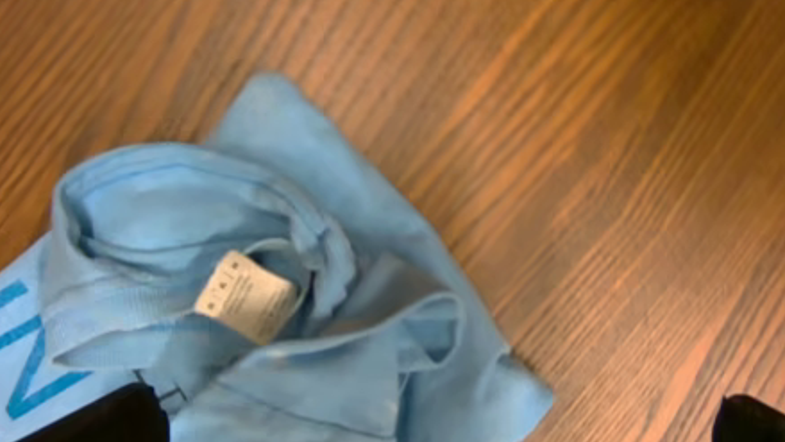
- Advance the TCP 0.05 metres along its approach direction: would it remain short of the white tag located at (249, 297)? Answer yes or no.
- Yes
- do i go right to grab the white tag located at (249, 297)? Answer yes or no.
- No
